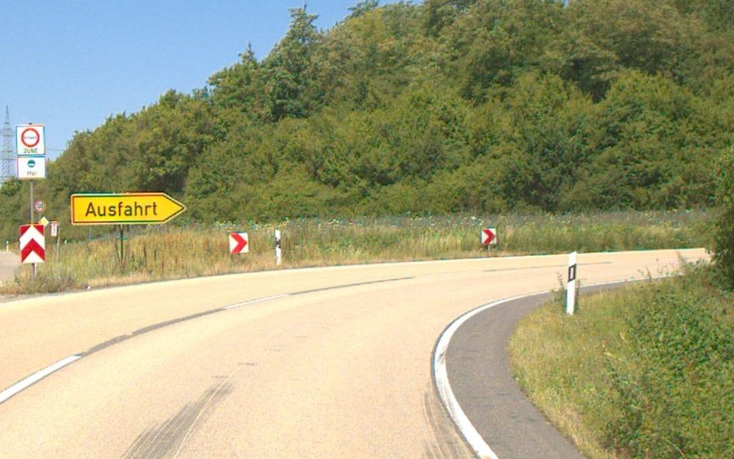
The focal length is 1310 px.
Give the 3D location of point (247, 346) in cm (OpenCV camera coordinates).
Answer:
(-139, 131, 1524)

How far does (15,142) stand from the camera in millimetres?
26076

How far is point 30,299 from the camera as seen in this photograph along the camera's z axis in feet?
72.5

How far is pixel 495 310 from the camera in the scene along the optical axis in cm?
2199

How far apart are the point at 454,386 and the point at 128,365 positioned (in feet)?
10.8

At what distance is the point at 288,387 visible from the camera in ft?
39.1

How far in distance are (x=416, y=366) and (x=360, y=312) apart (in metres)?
6.92

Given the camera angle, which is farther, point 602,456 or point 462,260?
point 462,260

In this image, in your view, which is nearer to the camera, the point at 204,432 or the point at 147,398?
the point at 204,432

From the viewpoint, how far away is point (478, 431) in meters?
9.99

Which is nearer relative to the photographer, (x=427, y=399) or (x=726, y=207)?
(x=427, y=399)

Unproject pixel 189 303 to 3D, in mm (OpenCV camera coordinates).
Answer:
(-2973, 1176, 21694)

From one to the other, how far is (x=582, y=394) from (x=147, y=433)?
4.33 m

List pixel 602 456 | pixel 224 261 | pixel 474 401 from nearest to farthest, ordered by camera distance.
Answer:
pixel 602 456 → pixel 474 401 → pixel 224 261

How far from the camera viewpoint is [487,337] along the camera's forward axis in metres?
17.7

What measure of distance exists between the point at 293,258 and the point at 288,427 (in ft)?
88.2

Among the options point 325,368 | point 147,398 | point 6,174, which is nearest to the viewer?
point 147,398

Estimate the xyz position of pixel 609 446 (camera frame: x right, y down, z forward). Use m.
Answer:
(1.69, 1.44, 9.38)

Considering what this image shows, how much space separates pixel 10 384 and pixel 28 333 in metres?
4.79

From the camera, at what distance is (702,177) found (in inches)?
932

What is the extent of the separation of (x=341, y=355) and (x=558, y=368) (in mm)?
2405

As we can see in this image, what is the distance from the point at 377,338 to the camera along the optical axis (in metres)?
16.9

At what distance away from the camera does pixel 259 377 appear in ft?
41.3
